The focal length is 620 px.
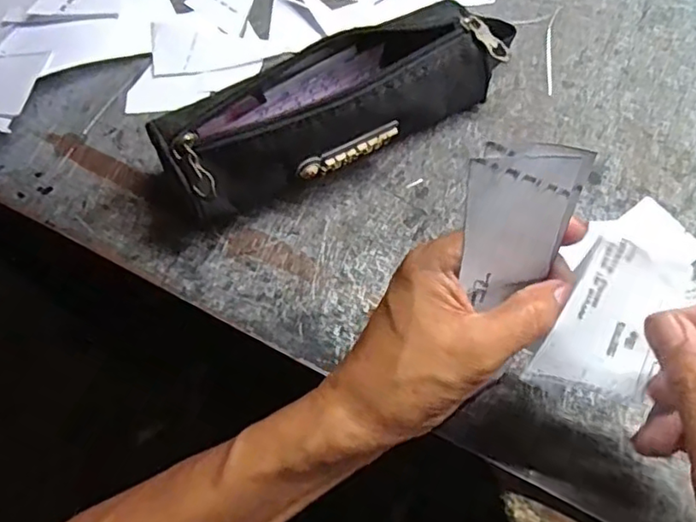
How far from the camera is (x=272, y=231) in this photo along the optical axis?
0.395 meters

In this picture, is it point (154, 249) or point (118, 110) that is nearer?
point (154, 249)

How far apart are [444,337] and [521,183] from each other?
0.073m

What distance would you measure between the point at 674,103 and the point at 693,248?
114mm

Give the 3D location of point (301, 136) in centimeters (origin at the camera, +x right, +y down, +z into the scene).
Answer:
(-2.7, -7.3, 35.7)

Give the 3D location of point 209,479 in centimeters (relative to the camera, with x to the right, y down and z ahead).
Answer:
(-6.1, 9.6, 28.5)

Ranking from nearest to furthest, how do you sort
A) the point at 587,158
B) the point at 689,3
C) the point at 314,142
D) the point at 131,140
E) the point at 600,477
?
the point at 587,158
the point at 600,477
the point at 314,142
the point at 131,140
the point at 689,3

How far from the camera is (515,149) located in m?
0.244

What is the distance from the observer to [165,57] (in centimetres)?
44.8

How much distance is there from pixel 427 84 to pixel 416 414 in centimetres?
20.6

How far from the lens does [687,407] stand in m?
0.244

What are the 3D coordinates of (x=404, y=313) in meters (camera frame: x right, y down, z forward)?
(0.025, 0.023, 0.279)

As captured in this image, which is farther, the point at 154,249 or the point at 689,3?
the point at 689,3

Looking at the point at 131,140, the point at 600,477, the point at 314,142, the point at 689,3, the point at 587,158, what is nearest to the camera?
the point at 587,158

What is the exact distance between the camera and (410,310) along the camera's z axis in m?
0.278

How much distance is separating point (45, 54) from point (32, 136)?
63mm

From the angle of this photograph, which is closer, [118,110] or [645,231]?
[645,231]

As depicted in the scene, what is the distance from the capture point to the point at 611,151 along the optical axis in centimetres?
41.4

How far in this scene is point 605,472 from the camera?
0.329 m

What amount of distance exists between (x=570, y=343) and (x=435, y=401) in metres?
0.074

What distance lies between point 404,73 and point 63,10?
10.46 inches

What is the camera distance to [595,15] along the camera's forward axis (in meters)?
0.464

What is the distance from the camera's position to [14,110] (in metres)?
0.421
